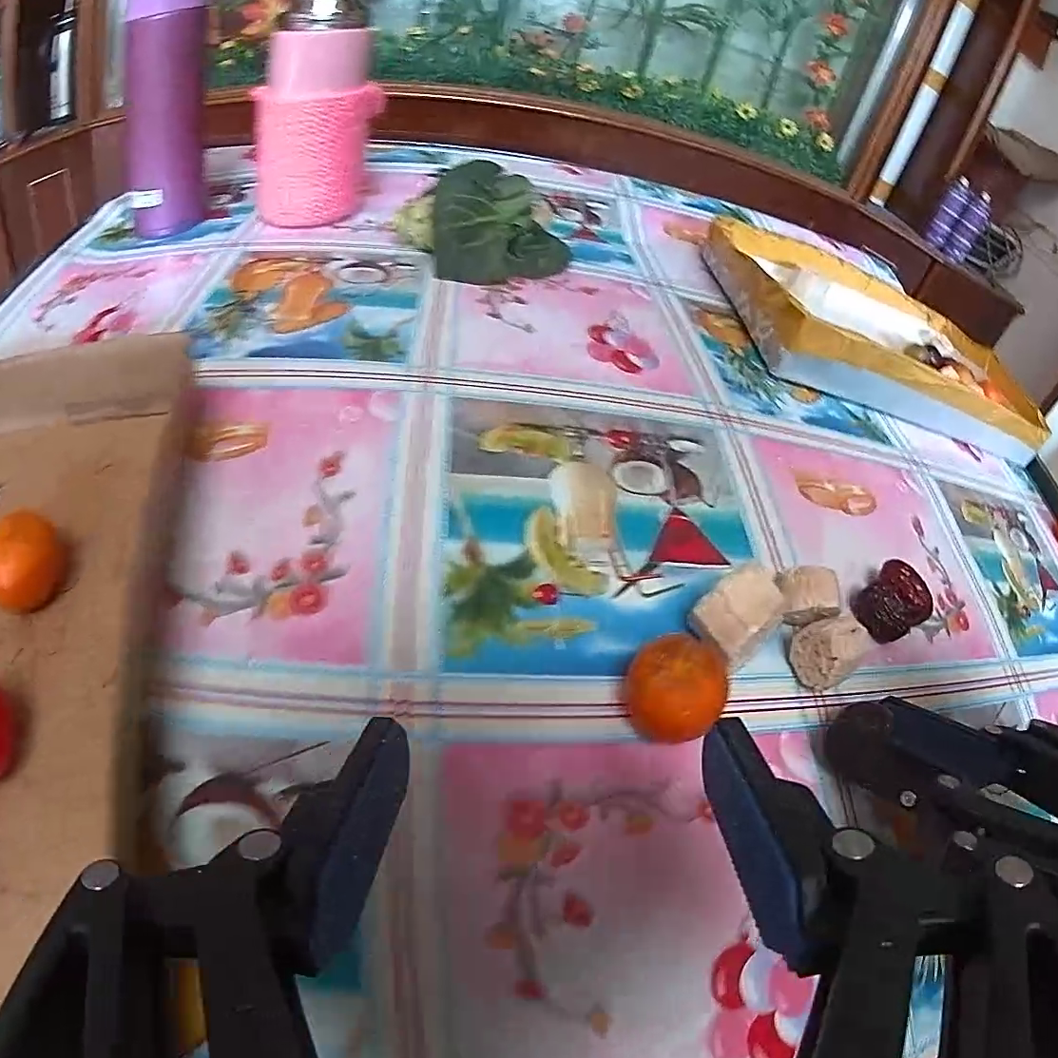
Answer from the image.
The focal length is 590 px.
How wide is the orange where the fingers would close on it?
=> 3.2 cm
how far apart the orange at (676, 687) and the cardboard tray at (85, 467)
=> 23.4 cm
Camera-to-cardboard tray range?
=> 17.4 cm
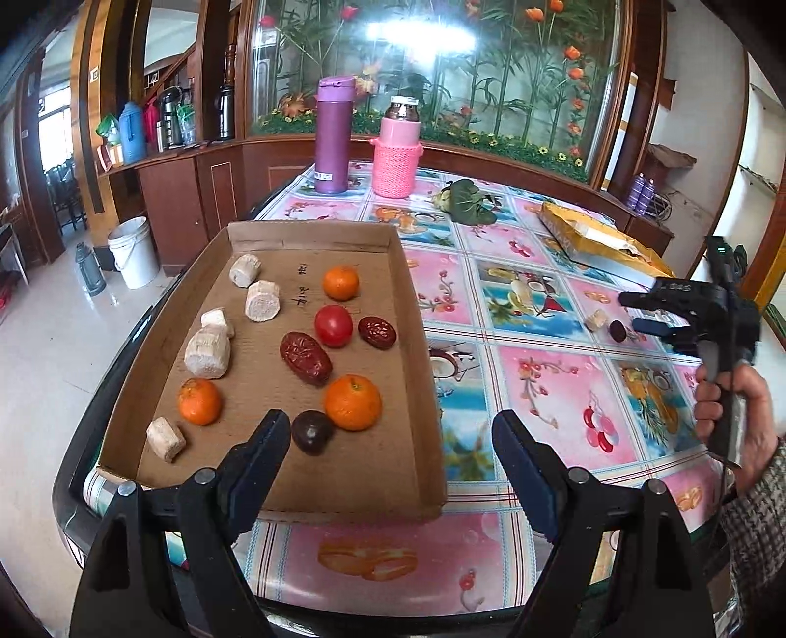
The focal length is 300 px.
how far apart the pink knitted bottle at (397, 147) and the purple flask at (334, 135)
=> 11.0 cm
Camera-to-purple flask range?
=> 42.9 cm
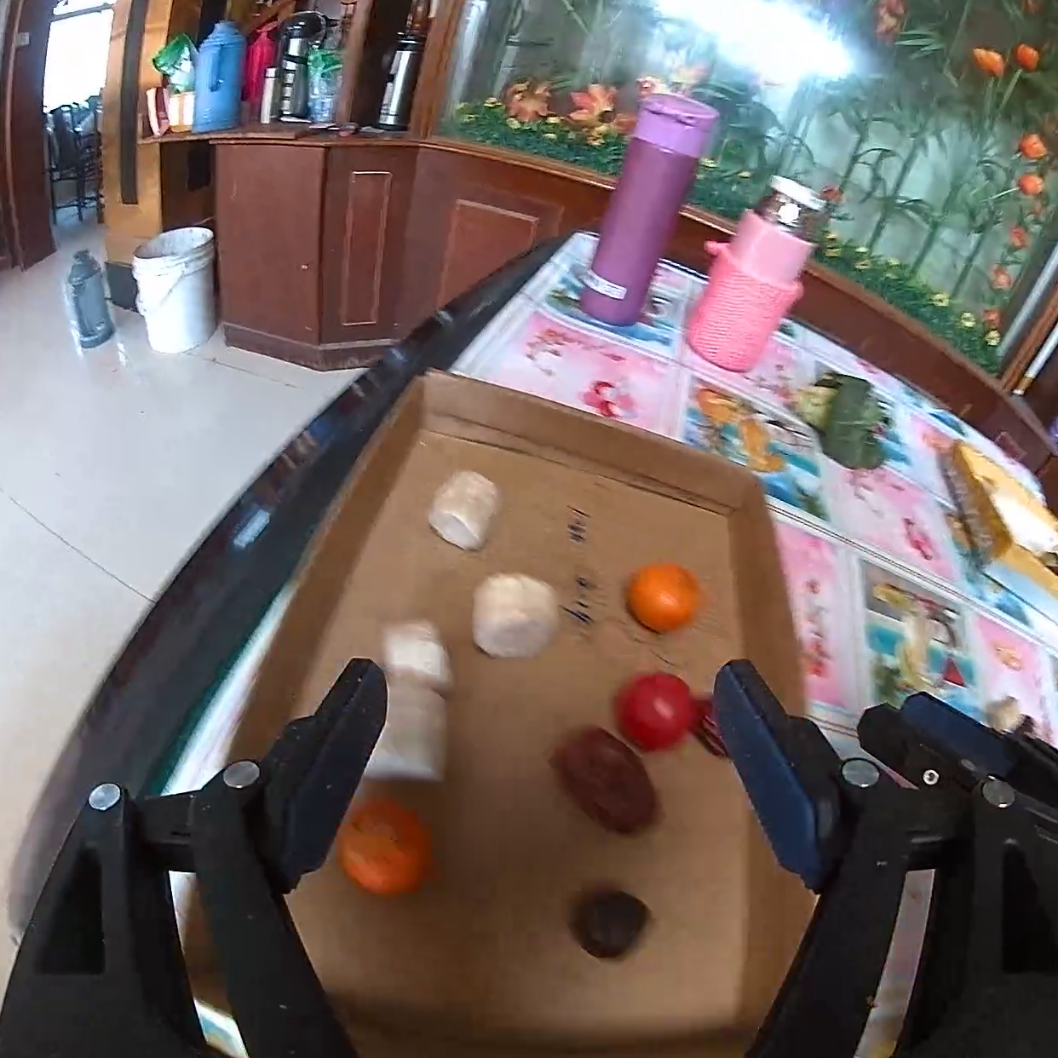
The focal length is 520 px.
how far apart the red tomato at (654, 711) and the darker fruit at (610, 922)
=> 8.3 cm
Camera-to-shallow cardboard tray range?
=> 28.6 cm
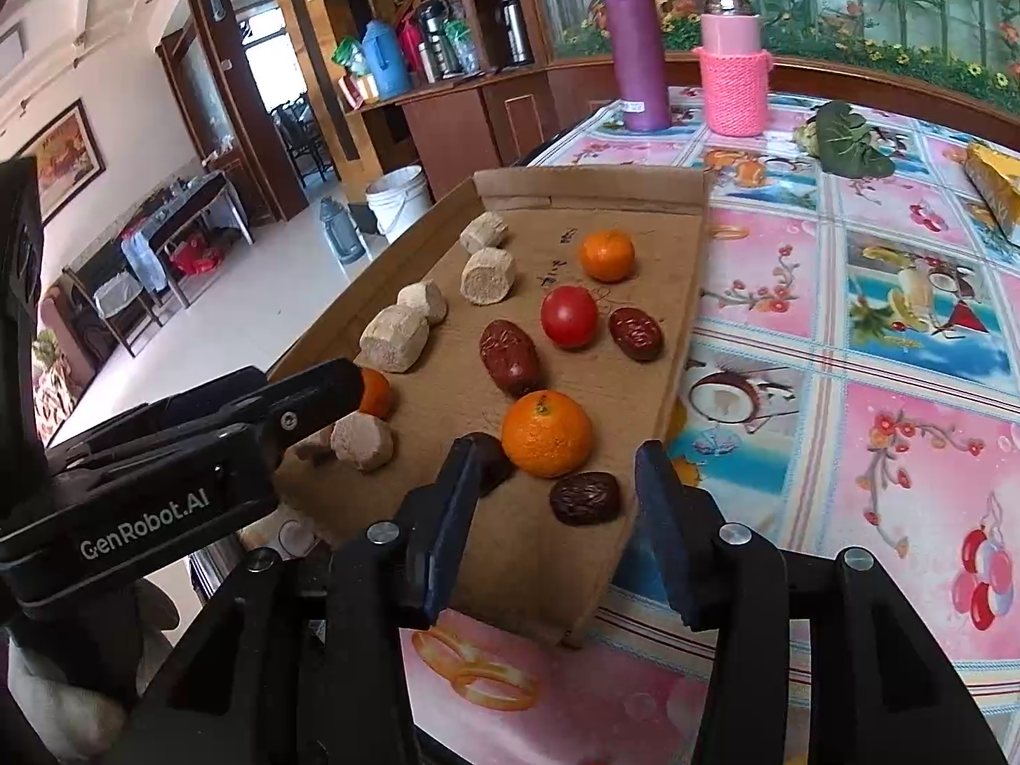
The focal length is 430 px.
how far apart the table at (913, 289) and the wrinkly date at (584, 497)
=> 24.5 cm
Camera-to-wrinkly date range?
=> 14.9 cm
